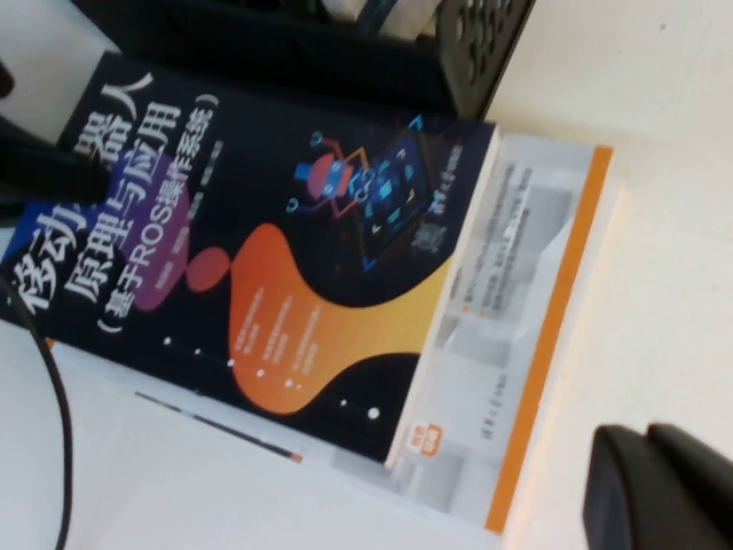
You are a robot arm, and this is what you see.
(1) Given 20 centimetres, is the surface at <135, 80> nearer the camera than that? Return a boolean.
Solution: False
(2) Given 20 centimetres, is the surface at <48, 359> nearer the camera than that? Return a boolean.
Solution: False
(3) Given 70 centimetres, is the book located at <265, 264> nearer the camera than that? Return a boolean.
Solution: True
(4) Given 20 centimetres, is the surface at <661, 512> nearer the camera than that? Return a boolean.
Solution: True
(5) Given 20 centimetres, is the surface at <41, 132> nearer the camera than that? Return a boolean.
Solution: False
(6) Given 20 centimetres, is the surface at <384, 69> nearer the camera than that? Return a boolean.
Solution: False
